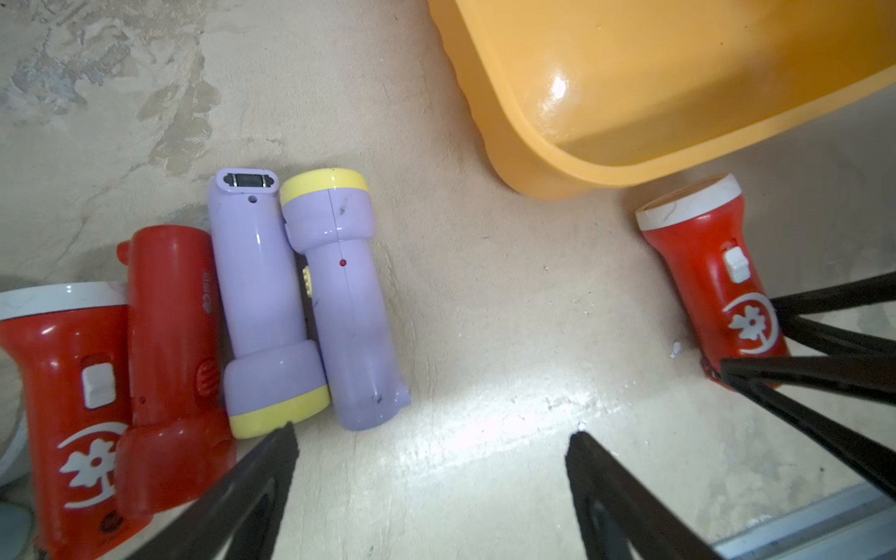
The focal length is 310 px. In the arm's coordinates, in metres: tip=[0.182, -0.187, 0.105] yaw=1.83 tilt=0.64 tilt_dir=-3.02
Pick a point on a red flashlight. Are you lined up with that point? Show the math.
Red flashlight: at (175, 450)
Going straight down, the gripper lands at: (419, 390)
Error right in the picture ≈ -0.109 m
Error up in the picture ≈ -0.016 m
Picture right, in the arm's axes = (cos(yaw), sin(yaw)) = (cos(1.83), sin(1.83)) = (-0.256, 0.967)
Picture up, in the arm's axes = (-sin(yaw), cos(yaw)) = (-0.967, -0.256)
Move = error right * picture right + error up * picture up = -0.109 * (-0.256, 0.967) + (-0.016) * (-0.967, -0.256) = (0.043, -0.101) m
Target = tip + move = (0.182, -0.187) + (0.043, -0.101) = (0.225, -0.288) m
Distance to move = sqrt(0.043^2 + (-0.101)^2) = 0.110 m
Lined up (within 0.02 m)? 0.110 >= 0.02, so no
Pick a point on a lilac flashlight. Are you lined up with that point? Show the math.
Lilac flashlight: at (325, 197)
Going straight down, the gripper lands at: (419, 390)
Error right in the picture ≈ -0.047 m
Error up in the picture ≈ 0.090 m
Picture right, in the arm's axes = (cos(yaw), sin(yaw)) = (cos(1.83), sin(1.83)) = (-0.256, 0.967)
Picture up, in the arm's axes = (-sin(yaw), cos(yaw)) = (-0.967, -0.256)
Move = error right * picture right + error up * picture up = -0.047 * (-0.256, 0.967) + 0.090 * (-0.967, -0.256) = (-0.075, -0.068) m
Target = tip + move = (0.182, -0.187) + (-0.075, -0.068) = (0.107, -0.255) m
Distance to move = sqrt((-0.075)^2 + (-0.068)^2) = 0.101 m
Lined up (within 0.02 m)? 0.101 >= 0.02, so no
